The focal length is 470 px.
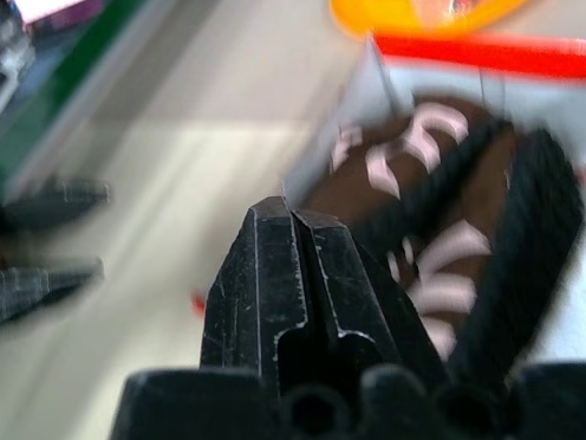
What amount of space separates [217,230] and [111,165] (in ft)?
0.54

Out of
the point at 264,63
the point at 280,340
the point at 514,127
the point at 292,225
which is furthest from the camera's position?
the point at 264,63

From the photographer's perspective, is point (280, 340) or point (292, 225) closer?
point (280, 340)

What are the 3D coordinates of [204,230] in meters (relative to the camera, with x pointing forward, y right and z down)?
(0.370, -0.070, 0.008)

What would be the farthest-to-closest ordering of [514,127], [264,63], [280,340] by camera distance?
[264,63]
[514,127]
[280,340]

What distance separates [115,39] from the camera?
0.45 metres

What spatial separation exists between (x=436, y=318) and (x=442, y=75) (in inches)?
5.62

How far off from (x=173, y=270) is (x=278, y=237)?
298 mm

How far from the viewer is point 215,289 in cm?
7.5

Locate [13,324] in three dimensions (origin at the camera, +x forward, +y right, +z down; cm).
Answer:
(18.3, -11.4, 4.3)

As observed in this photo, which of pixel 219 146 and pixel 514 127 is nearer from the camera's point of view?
pixel 514 127

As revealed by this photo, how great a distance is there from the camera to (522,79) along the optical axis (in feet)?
0.83

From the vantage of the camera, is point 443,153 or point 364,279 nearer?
point 364,279

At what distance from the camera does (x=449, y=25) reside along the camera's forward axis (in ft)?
1.21

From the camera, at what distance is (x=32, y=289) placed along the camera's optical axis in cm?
17.8

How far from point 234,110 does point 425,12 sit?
0.18 meters

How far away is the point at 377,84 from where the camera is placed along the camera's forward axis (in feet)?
0.96

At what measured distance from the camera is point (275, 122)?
0.41m

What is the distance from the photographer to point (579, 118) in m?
0.25

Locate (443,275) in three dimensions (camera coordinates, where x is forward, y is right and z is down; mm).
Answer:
(234, 73, 26)

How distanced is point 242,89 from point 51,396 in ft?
1.02

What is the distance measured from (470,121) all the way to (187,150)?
0.26m

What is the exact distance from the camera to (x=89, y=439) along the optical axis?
30.7 cm
